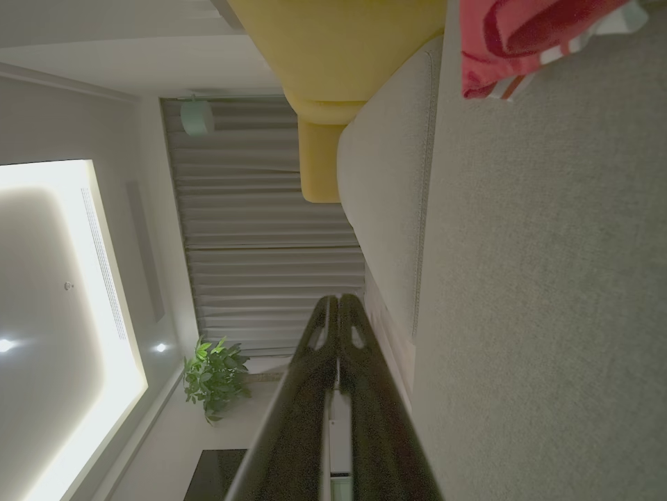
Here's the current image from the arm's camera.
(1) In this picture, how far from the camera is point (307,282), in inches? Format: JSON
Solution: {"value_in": 157.4}
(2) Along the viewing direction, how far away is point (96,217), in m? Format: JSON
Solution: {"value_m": 2.859}
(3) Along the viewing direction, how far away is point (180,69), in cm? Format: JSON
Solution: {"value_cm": 227.6}
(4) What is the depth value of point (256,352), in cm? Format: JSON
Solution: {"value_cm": 418.9}
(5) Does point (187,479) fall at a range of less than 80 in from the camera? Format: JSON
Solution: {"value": false}
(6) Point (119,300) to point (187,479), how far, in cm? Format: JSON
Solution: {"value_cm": 166.8}
